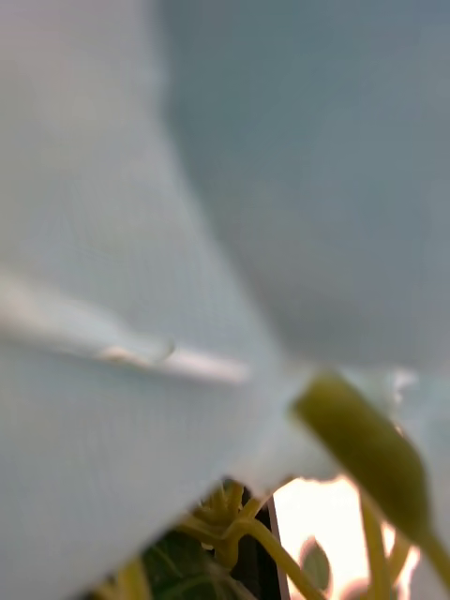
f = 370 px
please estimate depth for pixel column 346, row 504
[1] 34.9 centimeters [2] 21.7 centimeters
[1]
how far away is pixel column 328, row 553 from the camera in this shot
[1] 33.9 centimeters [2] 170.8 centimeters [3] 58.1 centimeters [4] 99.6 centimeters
[1]
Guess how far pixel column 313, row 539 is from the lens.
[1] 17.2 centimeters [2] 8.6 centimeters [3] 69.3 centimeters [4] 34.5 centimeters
[4]
